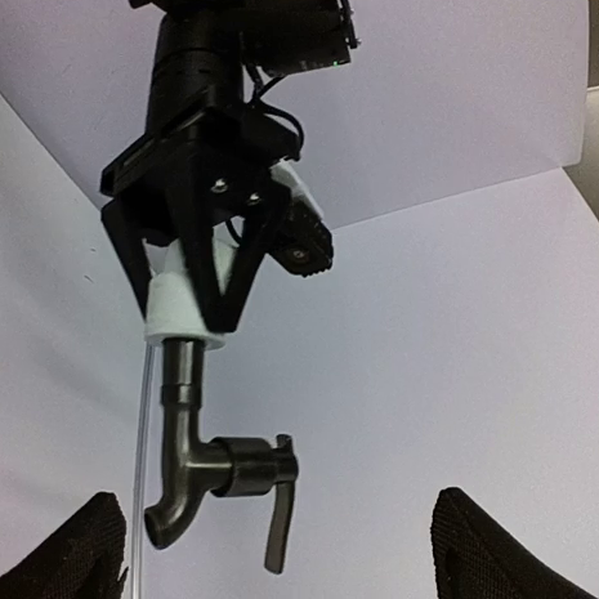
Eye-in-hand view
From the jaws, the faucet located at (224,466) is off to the left as seen in the photo.
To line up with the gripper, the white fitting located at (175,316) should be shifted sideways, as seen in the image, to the right.
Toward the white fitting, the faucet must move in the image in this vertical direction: up.
